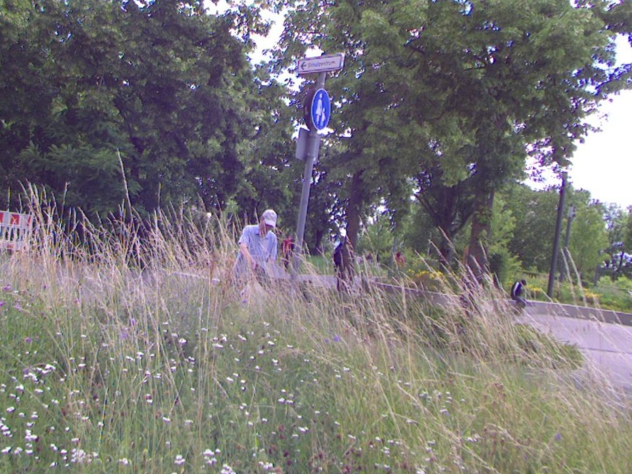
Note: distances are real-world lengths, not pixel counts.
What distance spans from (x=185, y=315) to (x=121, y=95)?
13.8 metres

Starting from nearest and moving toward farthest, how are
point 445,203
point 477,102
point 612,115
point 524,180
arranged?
1. point 477,102
2. point 524,180
3. point 612,115
4. point 445,203

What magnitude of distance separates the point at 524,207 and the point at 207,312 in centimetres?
7585

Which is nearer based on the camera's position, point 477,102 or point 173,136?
point 477,102

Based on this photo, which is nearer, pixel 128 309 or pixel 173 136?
pixel 128 309

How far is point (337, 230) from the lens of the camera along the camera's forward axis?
161ft

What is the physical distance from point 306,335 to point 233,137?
13650 millimetres

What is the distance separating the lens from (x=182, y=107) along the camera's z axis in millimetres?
20840

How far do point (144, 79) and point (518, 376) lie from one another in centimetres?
1767

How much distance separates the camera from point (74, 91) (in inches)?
818

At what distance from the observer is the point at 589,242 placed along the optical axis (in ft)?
150

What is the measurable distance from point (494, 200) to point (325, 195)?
115ft

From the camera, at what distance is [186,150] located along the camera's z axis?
1860 centimetres

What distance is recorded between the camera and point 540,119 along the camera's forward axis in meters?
13.9

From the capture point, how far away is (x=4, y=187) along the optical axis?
52.6ft

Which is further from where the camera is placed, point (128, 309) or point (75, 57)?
point (75, 57)

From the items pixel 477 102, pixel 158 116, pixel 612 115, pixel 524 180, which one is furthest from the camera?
pixel 612 115

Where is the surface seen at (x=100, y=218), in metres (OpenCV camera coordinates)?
(-5.48, -0.44, 15.79)

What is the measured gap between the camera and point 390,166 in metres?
16.5

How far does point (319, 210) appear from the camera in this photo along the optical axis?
47.8 metres

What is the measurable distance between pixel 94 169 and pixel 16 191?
2.33 metres

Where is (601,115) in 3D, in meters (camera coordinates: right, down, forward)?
(10.83, -4.55, 26.78)

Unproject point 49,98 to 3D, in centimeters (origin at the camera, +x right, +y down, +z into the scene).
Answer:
(-724, -364, 1660)
